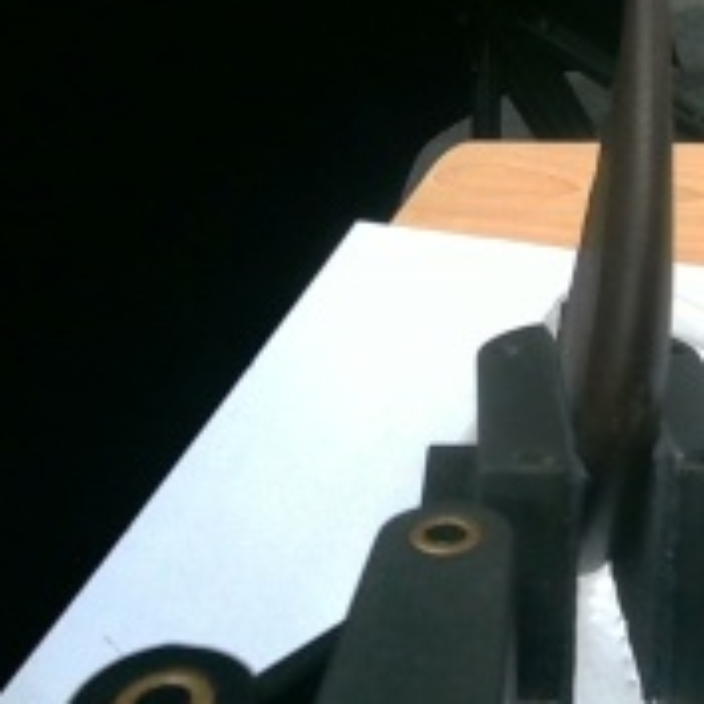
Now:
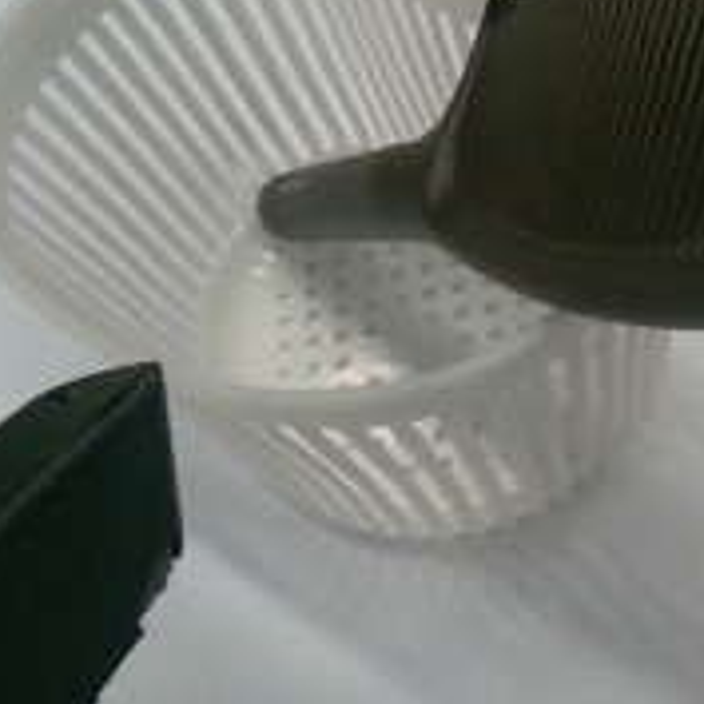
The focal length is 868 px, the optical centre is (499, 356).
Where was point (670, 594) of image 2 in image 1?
out of view
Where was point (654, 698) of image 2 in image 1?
out of view
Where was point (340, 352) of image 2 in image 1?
hidden
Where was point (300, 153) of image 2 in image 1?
hidden
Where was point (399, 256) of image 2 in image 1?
hidden
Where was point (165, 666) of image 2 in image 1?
out of view
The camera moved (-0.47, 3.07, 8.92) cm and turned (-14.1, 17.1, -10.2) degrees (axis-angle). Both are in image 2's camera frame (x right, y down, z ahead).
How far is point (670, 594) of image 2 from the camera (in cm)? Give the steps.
Same point in image 1: out of view, so can't triangulate
Estimated depth ≈ 18.9 cm
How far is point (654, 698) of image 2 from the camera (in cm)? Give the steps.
Same point in image 1: out of view, so can't triangulate
Estimated depth ≈ 18.0 cm
